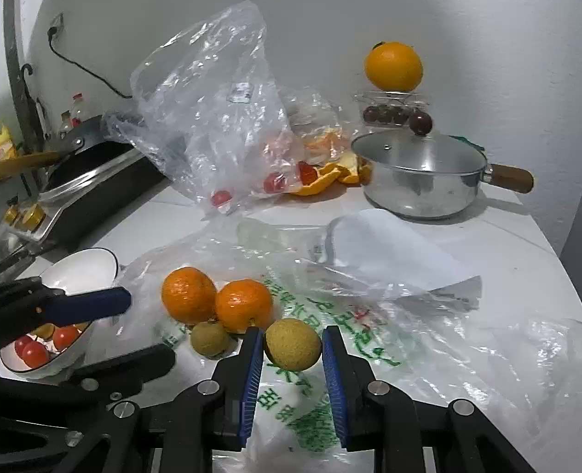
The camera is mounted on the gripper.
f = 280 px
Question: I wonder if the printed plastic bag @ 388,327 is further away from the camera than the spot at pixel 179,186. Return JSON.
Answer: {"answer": false}

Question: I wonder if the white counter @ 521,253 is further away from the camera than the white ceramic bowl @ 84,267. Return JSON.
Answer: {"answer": false}

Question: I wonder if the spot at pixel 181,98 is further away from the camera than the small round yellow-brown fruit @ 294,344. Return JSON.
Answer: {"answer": true}

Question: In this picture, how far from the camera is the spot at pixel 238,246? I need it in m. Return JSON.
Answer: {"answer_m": 0.215}

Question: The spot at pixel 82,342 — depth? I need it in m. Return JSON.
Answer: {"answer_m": 0.168}

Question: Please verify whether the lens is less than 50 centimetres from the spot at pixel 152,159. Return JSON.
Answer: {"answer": true}

